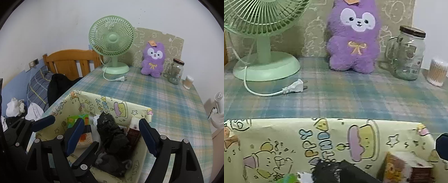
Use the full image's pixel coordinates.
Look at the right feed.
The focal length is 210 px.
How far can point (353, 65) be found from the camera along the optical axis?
55.6 centimetres

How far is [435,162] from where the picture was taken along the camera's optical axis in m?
0.166

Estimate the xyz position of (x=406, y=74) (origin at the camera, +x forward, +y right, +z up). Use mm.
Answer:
(566, 195, 55)

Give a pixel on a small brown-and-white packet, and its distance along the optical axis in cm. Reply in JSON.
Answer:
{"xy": [409, 172], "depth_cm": 15.6}

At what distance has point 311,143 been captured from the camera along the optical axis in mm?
187

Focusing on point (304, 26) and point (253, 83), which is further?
point (304, 26)

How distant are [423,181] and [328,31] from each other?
0.530 meters

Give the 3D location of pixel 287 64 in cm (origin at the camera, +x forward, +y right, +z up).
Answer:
(51.8, -11.9, 6.9)

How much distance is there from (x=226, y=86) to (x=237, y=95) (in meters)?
0.062

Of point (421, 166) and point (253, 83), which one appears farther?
point (253, 83)

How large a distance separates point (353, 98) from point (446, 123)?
20.8 centimetres

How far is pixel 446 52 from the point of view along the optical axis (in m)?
0.678

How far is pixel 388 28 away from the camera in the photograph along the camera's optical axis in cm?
62.8

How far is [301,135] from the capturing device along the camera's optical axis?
0.596ft

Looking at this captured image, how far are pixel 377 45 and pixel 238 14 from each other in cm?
35.8

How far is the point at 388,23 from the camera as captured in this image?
0.621m

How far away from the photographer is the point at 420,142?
193mm

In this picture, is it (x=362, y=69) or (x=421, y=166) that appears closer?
(x=421, y=166)
